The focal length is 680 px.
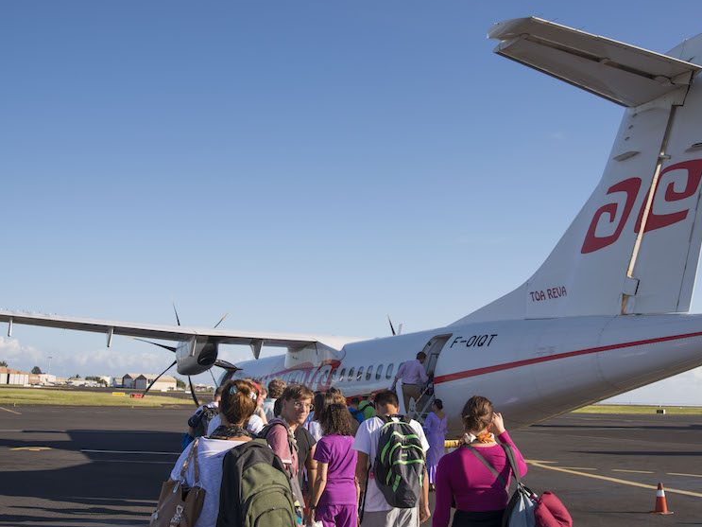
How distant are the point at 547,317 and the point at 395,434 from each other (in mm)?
6627

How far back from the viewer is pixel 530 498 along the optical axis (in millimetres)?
4348

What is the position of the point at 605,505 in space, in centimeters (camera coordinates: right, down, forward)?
(431, 410, 1120)

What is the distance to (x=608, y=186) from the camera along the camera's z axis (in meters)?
10.7

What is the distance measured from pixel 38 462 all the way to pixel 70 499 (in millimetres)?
5787

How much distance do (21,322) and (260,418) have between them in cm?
1643

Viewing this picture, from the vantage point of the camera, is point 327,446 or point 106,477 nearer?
point 327,446

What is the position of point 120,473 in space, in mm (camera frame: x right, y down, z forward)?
(-4971, 4549, 15013)

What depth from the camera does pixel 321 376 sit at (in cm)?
1916

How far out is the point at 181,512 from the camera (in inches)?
152

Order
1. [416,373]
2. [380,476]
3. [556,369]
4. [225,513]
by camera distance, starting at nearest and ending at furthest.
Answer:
[225,513] < [380,476] < [556,369] < [416,373]

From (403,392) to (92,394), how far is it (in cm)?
6957

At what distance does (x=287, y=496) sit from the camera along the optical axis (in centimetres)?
389

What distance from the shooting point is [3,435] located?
23415 millimetres

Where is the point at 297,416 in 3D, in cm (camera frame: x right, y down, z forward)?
(-49, 142, 634)

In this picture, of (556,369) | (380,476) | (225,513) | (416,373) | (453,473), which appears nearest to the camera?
(225,513)

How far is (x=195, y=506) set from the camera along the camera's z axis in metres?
3.92

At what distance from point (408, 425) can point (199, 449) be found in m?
2.22

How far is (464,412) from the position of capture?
4.83 m

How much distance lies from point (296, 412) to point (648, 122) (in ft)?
23.9

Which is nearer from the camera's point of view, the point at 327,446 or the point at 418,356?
the point at 327,446

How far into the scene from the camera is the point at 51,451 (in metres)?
19.0

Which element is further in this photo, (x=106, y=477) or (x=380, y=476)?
(x=106, y=477)
